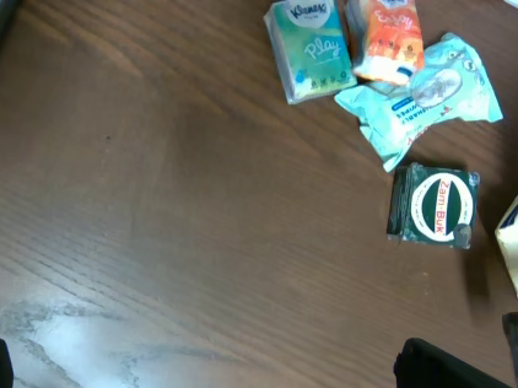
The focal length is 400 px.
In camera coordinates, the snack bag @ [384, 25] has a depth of 288 millimetres.
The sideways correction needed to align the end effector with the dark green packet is 190 millimetres right.
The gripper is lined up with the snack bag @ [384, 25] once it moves 134 millimetres right and 74 millimetres up.
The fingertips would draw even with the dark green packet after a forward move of 229 millimetres.
